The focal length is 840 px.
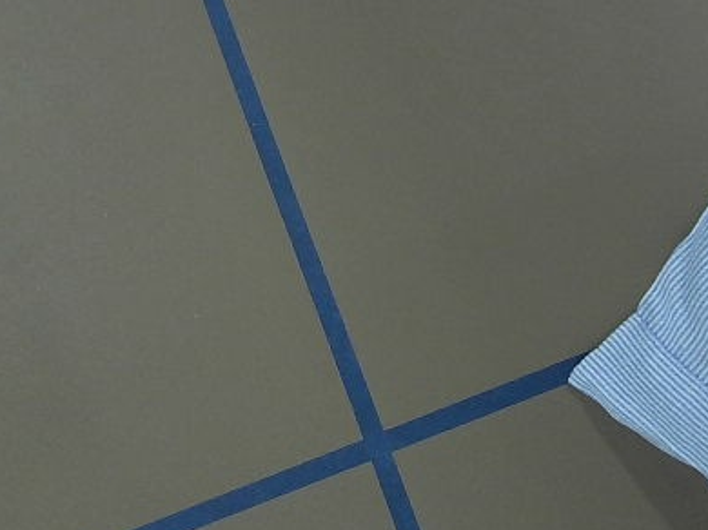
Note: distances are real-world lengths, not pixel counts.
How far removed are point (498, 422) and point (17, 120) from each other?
11.03 inches

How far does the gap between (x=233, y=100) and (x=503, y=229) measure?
146 mm

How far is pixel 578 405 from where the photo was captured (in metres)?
0.368

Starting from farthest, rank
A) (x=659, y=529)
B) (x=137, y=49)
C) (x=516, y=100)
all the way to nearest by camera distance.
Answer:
(x=137, y=49) > (x=516, y=100) > (x=659, y=529)

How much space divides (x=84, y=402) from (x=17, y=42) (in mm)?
188

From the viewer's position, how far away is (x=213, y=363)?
0.398 m

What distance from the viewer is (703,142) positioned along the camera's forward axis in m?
0.373

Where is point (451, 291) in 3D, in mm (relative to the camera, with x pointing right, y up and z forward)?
(44, -12, 384)

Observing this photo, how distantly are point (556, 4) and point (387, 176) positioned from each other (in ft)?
0.377

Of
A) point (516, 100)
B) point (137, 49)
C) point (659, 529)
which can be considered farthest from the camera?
point (137, 49)

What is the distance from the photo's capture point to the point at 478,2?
40.0cm

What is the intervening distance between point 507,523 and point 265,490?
0.108 m

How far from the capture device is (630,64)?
1.258 feet

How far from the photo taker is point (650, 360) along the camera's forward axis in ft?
1.184

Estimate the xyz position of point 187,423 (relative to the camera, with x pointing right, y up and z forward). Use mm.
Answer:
(-76, -73, 397)

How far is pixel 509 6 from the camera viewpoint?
397 mm

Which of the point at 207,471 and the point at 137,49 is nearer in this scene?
the point at 207,471

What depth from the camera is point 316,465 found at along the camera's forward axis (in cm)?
38.4

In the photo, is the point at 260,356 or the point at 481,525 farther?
the point at 260,356

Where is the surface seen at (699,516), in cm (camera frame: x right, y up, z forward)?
(14.6, -10.6, 35.4)

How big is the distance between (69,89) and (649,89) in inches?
11.15

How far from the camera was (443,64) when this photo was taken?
15.71 inches

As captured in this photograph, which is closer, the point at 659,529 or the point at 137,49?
the point at 659,529
